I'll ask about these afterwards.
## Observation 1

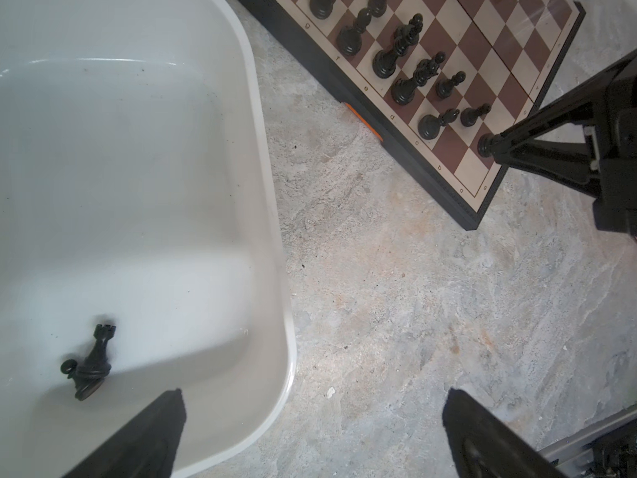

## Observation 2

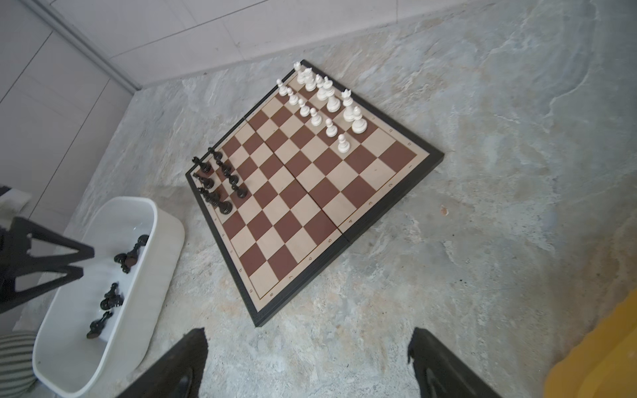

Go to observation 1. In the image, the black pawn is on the right.
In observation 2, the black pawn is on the left.
